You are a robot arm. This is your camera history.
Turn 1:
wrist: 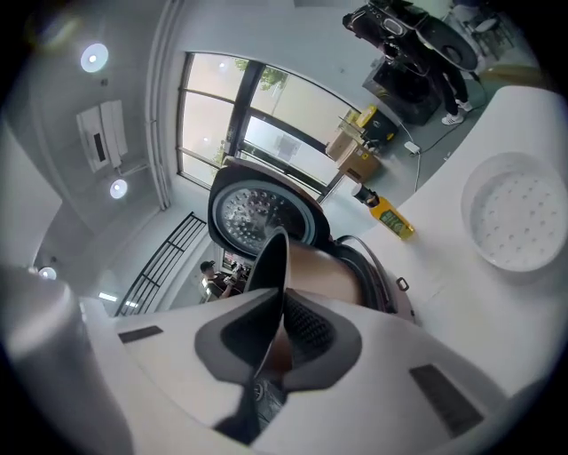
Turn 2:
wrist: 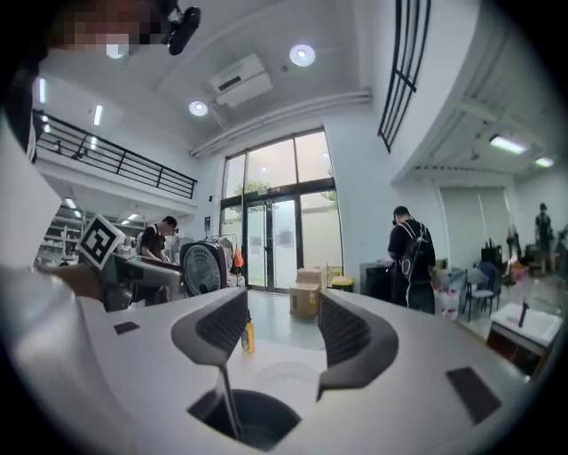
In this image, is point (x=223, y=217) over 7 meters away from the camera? Nope
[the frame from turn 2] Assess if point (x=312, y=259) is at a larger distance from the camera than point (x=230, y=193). Nope
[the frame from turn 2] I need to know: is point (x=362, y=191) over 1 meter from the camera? Yep
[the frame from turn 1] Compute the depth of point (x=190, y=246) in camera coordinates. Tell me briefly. Looking through the camera, point (x=190, y=246) is about 3.45 meters away.
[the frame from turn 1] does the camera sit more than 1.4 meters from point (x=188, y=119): Yep
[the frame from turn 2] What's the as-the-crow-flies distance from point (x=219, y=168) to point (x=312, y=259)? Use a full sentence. Measured in 3D, the distance from point (x=219, y=168) to point (x=312, y=259) is 4.09 meters.
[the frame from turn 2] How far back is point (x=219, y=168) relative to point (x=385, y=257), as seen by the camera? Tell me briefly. The range offset of point (x=219, y=168) beyond point (x=385, y=257) is 1.95 meters.
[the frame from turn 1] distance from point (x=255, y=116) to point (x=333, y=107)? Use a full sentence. Point (x=333, y=107) lies at a distance from point (x=255, y=116) of about 1.53 meters.
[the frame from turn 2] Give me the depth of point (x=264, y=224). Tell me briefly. The picture puts point (x=264, y=224) at a depth of 3.49 meters.
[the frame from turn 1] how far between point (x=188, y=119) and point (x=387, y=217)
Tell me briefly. The distance from point (x=188, y=119) to point (x=387, y=217) is 4.25 meters.
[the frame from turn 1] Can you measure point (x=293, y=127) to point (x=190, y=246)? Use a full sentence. The segment joining point (x=293, y=127) and point (x=190, y=246) has a length of 4.09 meters.
